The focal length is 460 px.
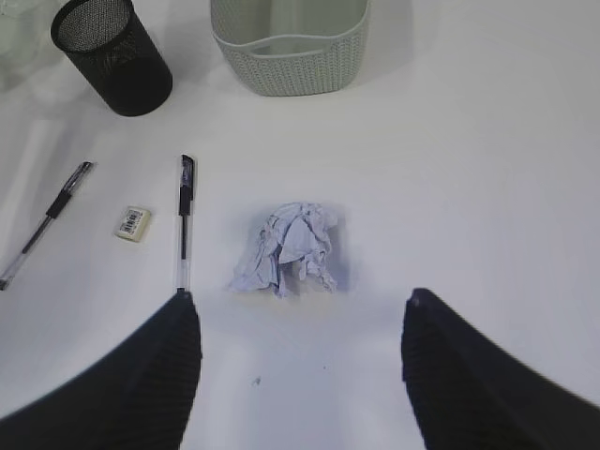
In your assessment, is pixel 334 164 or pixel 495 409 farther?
pixel 334 164

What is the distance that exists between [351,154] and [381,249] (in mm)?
104

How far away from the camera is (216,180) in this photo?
0.47m

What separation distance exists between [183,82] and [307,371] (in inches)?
13.54

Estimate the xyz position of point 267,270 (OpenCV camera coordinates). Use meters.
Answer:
(-0.030, 0.055, 0.397)

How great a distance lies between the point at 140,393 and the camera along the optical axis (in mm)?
79

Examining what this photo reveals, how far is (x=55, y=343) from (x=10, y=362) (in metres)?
0.04

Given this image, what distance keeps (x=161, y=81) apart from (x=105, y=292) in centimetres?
23.1

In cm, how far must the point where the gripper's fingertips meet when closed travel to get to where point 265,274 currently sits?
28.0

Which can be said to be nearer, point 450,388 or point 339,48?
point 450,388

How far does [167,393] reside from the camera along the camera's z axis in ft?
0.31

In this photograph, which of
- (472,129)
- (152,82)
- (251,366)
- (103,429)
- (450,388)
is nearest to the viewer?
(103,429)

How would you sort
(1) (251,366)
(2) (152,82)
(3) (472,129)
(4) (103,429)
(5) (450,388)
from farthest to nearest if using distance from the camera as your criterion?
(2) (152,82) → (3) (472,129) → (1) (251,366) → (5) (450,388) → (4) (103,429)

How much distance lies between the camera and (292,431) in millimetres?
366

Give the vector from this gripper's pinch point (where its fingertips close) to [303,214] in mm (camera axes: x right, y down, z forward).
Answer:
(2, -19, 280)

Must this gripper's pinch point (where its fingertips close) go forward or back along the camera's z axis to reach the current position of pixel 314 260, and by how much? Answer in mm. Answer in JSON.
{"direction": "forward", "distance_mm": 254}

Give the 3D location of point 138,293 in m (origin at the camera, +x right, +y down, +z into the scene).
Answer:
(-0.153, 0.081, 0.432)

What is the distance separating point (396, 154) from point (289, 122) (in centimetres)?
11.7

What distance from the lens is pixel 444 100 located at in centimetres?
46.5

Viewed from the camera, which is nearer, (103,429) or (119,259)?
(103,429)

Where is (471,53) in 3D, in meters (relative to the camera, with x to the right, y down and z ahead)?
(0.176, -0.160, 0.483)

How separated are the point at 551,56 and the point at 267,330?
15.25 inches

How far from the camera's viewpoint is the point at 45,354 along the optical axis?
1.386 feet

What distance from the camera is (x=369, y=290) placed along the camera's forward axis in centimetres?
40.0

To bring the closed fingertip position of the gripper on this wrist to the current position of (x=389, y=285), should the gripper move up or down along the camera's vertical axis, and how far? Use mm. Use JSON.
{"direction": "down", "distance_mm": 42}

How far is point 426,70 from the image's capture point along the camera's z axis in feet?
1.59

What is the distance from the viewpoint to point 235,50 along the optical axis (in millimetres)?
418
